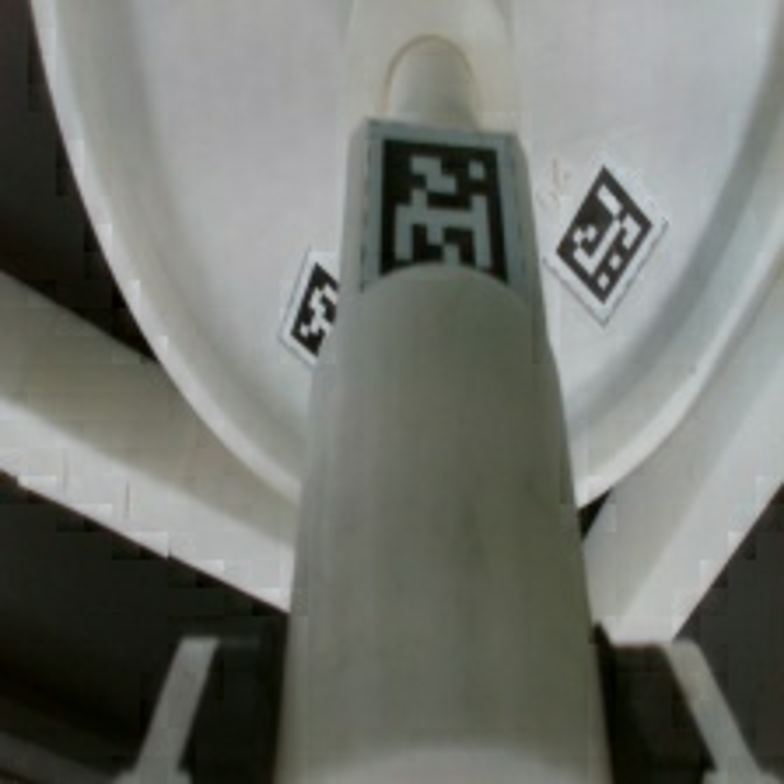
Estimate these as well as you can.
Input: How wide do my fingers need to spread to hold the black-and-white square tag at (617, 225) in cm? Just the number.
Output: 2.4
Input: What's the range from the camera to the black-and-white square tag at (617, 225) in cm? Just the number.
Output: 16.9
